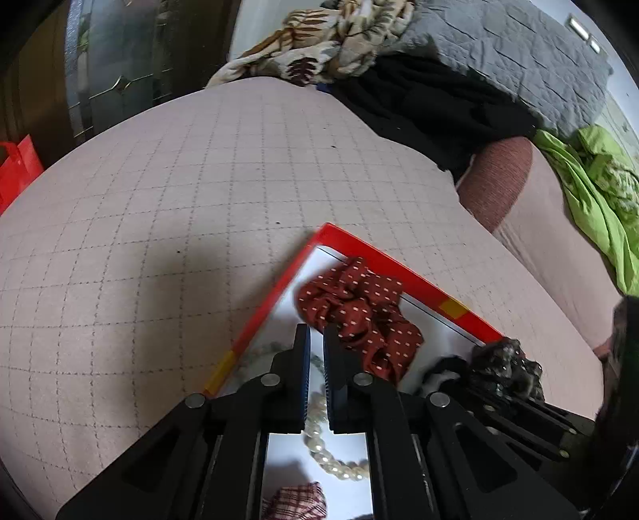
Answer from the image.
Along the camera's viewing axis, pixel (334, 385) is 7.7 cm out.
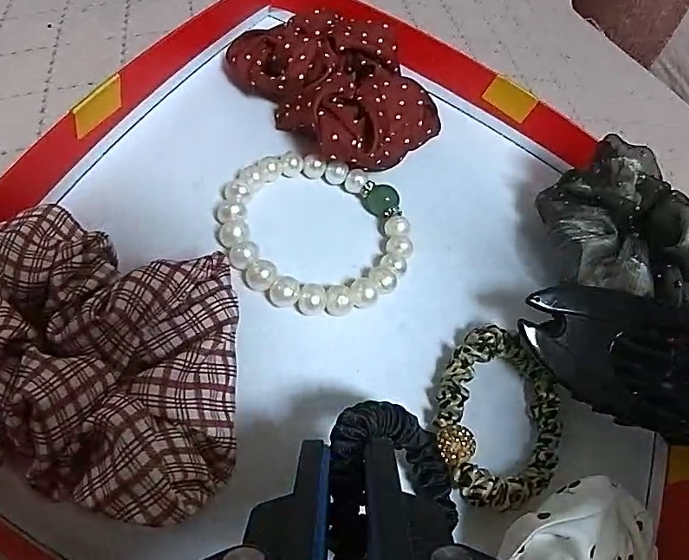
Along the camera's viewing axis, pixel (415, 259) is 19.8 cm out.
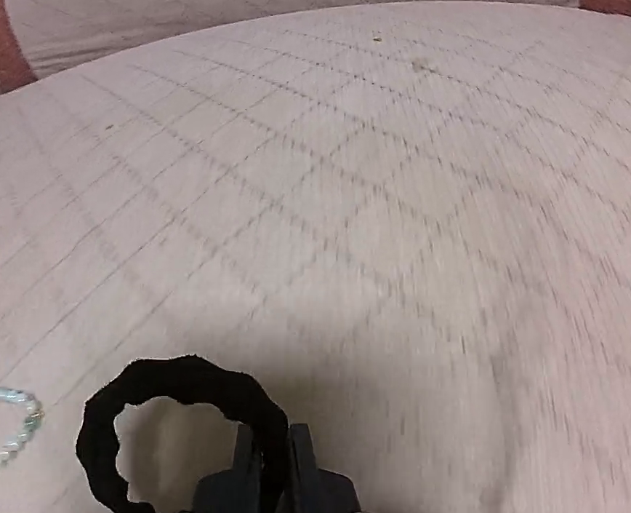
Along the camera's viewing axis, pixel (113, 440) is 10.1 cm out.
